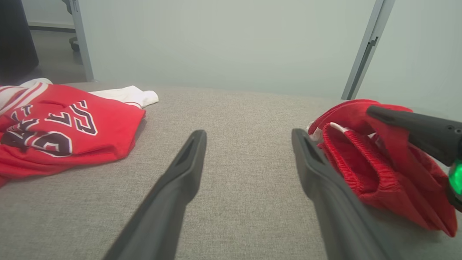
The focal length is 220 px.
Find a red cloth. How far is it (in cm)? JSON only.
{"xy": [397, 181], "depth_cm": 19.8}
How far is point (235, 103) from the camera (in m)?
0.432
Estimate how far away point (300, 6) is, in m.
0.697
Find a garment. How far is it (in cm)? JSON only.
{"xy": [51, 128], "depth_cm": 22.8}
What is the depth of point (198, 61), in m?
0.763
